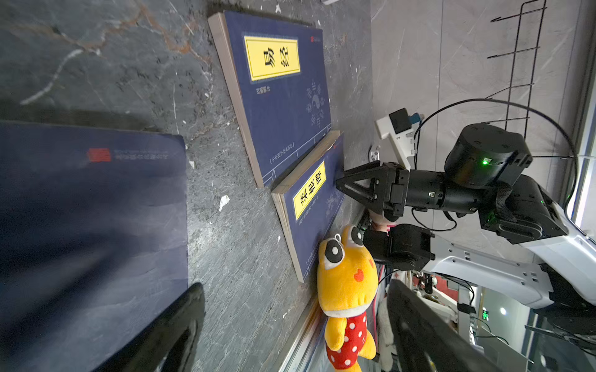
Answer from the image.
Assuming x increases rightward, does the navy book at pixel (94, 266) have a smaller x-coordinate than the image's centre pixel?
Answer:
yes
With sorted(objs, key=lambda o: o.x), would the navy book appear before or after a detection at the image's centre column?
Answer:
before
